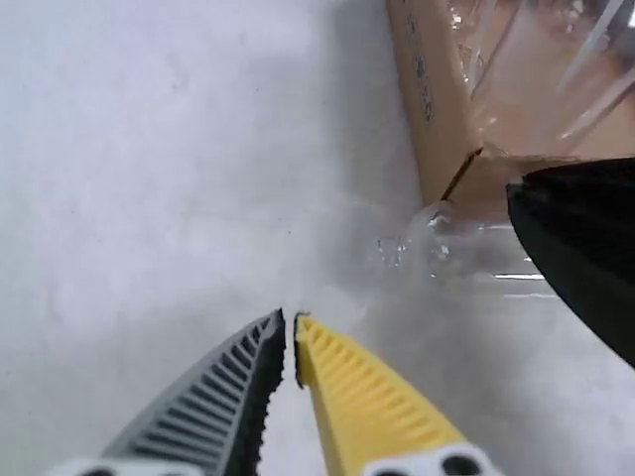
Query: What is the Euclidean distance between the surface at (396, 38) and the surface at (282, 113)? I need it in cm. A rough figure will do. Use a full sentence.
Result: The direct distance between the surface at (396, 38) and the surface at (282, 113) works out to 7 cm.
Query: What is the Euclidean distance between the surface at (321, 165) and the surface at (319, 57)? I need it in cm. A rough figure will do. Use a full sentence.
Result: The direct distance between the surface at (321, 165) and the surface at (319, 57) works out to 6 cm.
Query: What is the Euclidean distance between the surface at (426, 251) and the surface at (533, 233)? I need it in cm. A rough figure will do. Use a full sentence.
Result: The direct distance between the surface at (426, 251) and the surface at (533, 233) works out to 6 cm.
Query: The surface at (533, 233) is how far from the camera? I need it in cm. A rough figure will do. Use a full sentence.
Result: Along the camera's viewing axis, the surface at (533, 233) is 13 cm out.
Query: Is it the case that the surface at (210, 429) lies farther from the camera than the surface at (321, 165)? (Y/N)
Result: N
